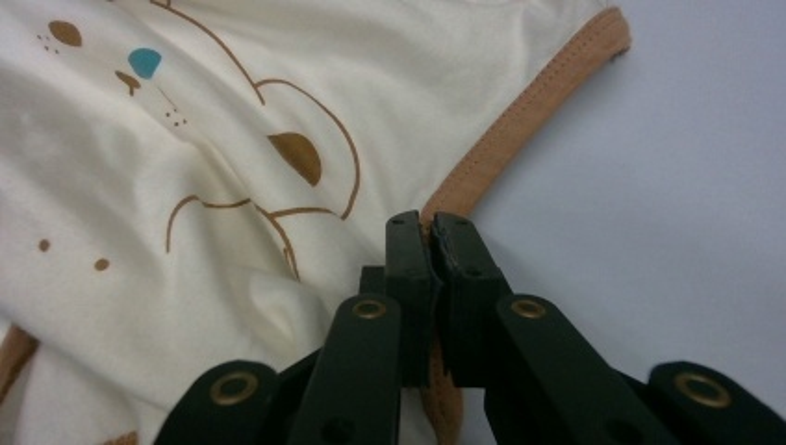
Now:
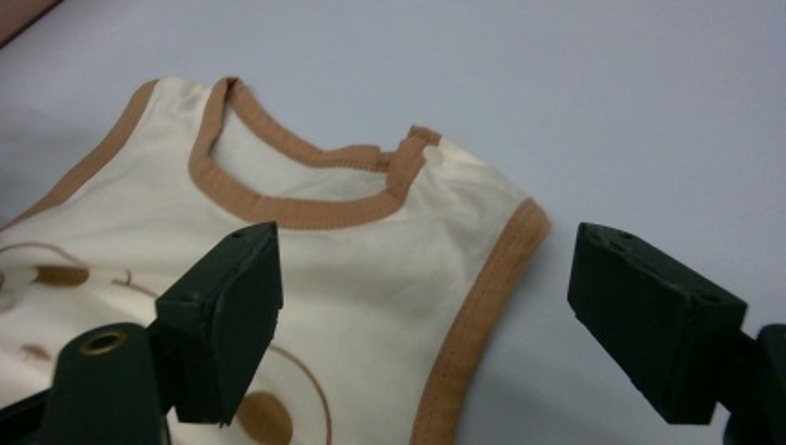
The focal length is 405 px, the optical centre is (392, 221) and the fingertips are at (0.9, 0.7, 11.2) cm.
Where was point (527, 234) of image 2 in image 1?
[606, 38]
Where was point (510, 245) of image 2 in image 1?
[585, 45]
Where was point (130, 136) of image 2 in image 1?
out of view
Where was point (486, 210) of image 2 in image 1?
[567, 10]
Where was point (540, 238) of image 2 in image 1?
[619, 45]
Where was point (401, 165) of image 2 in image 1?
out of view
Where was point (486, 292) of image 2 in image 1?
[545, 89]
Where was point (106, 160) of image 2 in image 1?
out of view
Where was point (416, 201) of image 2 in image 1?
out of view
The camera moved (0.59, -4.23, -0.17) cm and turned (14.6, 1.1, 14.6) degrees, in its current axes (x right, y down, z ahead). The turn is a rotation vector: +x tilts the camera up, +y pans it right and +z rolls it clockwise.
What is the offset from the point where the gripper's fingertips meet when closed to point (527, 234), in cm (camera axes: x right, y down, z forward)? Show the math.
Same point in image 1: (606, 38)
Lens distortion: small
Without the rotation = (606, 38) rotated by (-14.6, -1.1, -14.6) degrees = (542, 111)
Disparity in y = 111 - 234 = -123 px
Pixels from centre = 111 - 221 = -110 px
Depth = (focal length · move down - pixels from centre · move ahead) / disparity = (405 · (-4.23) - (-110) · (-0.17)) / (-123) = (-1713.15 - 18.7) / (-123) = -1731.85 / (-123) = 14.1 cm
Right of the camera = (x - centre x) · depth / focal length = (527 - 392) · 14.1 / 405 = 4.7 cm
Down from the camera = (y - centre y) · depth / focal length = (234 - 221) · 14.1 / 405 = 0.5 cm
From the fingertips = (right, down, depth) - fingertips = (4.7, 0.5, 14.1) - (0.9, 0.7, 11.2) = (3.8, -0.2, 2.9) cm
Is that point where the fingertips would close? no
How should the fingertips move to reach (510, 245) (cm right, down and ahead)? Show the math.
Same point in image 1: (585, 45)
Lens distortion: small
Without the rotation = (585, 45) rotated by (-14.6, -1.1, -14.6) degrees = (527, 121)
Disparity in y = 121 - 245 = -124 px
Pixels from centre = 121 - 221 = -100 px
Depth = (focal length · move down - pixels from centre · move ahead) / disparity = (405 · (-4.23) - (-100) · (-0.17)) / (-124) = (-1713.15 - 17) / (-124) = -1730.15 / (-124) = 14.0 cm
Right of the camera = (x - centre x) · depth / focal length = (510 - 392) · 14.0 / 405 = 4.1 cm
Down from the camera = (y - centre y) · depth / focal length = (245 - 221) · 14.0 / 405 = 0.8 cm
From the fingertips = (right, down, depth) - fingertips = (4.1, 0.8, 14.0) - (0.9, 0.7, 11.2) = (3.2, 0.1, 2.8) cm
Is that point where the fingertips would close? no
